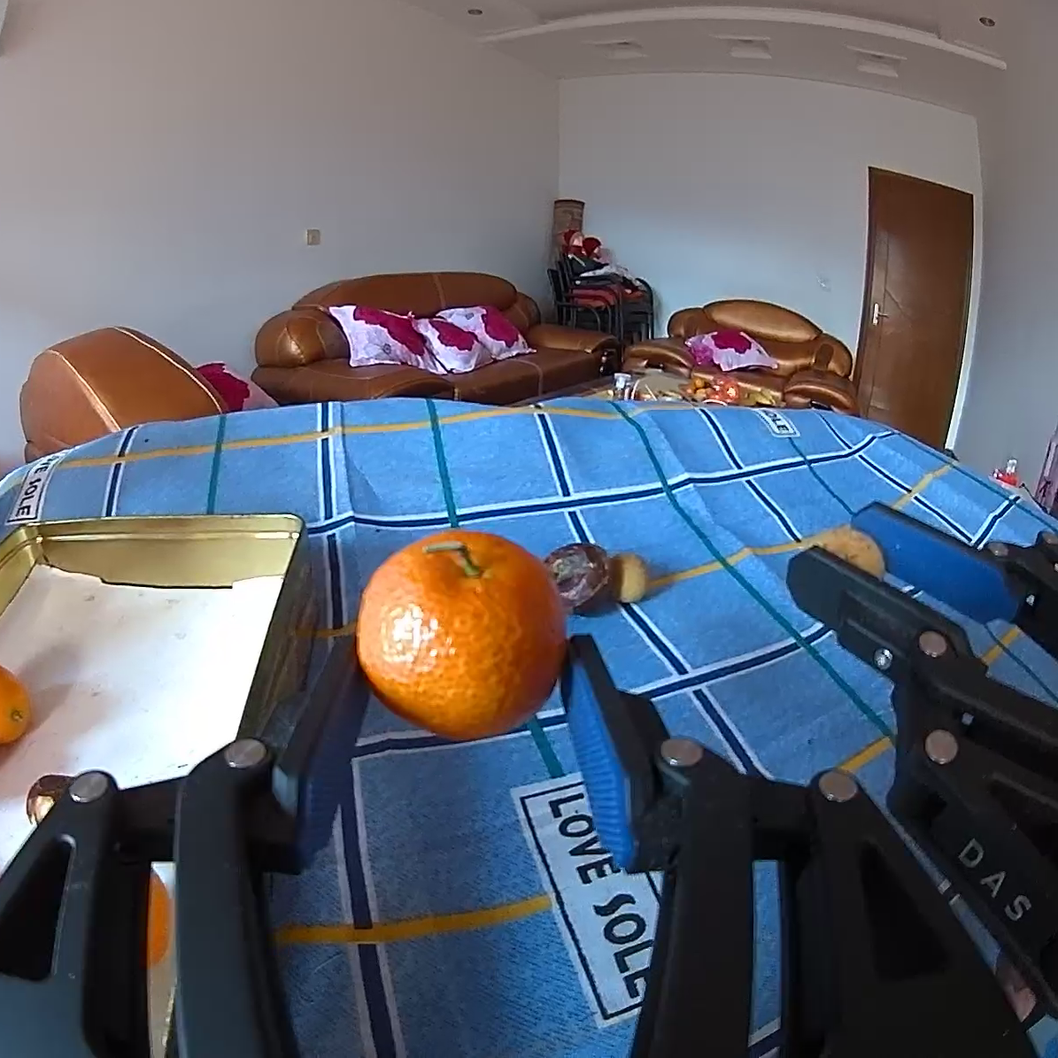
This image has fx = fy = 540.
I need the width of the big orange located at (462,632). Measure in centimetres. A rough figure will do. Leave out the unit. 4
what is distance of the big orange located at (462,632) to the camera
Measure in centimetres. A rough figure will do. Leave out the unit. 10
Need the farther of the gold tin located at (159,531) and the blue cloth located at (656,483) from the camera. blue cloth
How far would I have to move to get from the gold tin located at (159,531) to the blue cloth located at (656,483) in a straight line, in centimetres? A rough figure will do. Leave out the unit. 33
